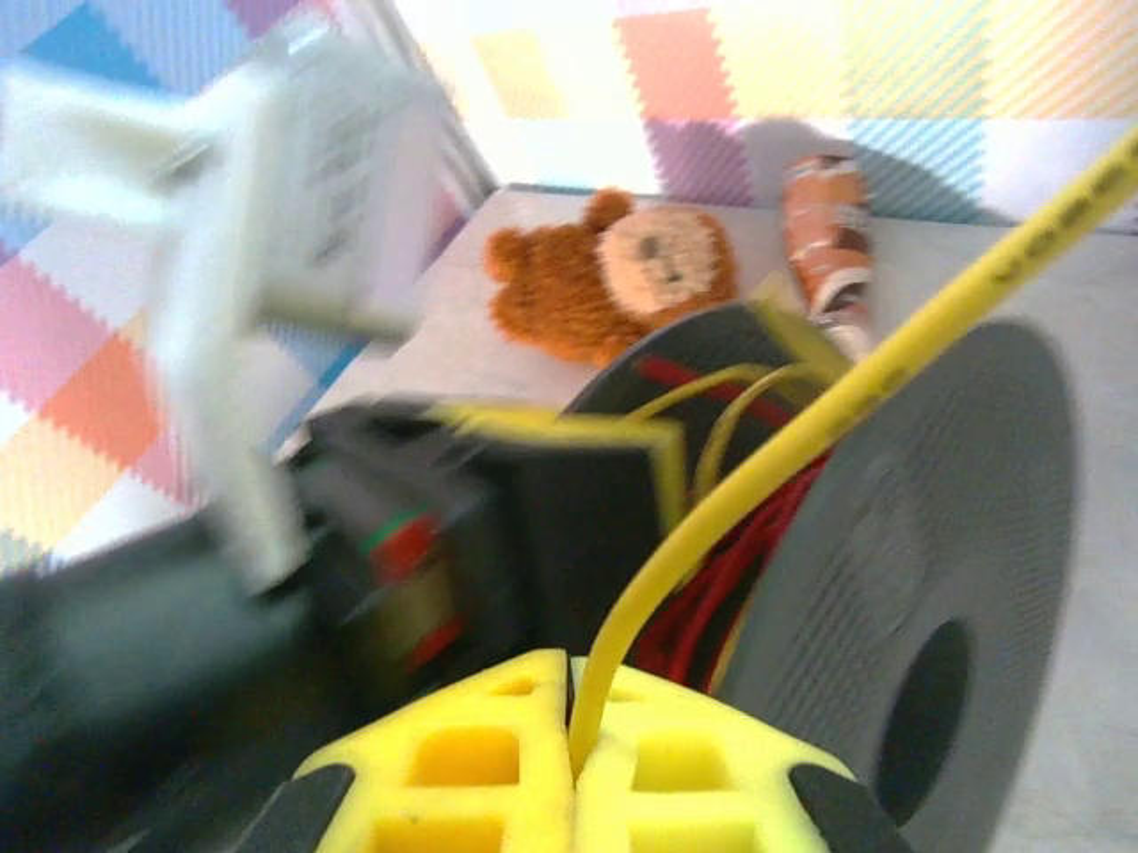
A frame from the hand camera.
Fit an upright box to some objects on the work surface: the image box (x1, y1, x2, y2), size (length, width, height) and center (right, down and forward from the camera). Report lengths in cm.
brown tube: [782, 155, 873, 361], [15.0, 5.4, 6.3], [18.0, -11.0, 48.1] cm

